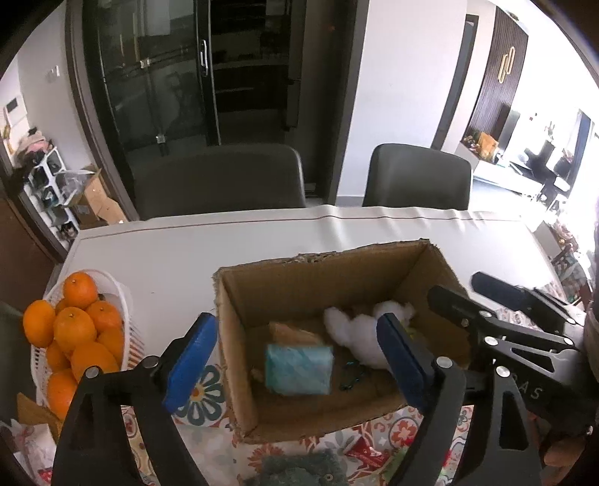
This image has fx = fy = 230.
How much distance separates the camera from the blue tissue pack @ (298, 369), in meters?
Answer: 0.208 meters
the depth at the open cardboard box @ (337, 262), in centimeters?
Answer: 21.8 centimeters
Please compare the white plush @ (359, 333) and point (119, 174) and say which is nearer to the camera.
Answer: the white plush @ (359, 333)
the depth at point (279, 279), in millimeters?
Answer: 217 millimeters
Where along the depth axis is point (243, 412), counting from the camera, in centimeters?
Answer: 14.4 centimeters
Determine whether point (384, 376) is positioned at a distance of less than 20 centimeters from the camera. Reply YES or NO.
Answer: NO
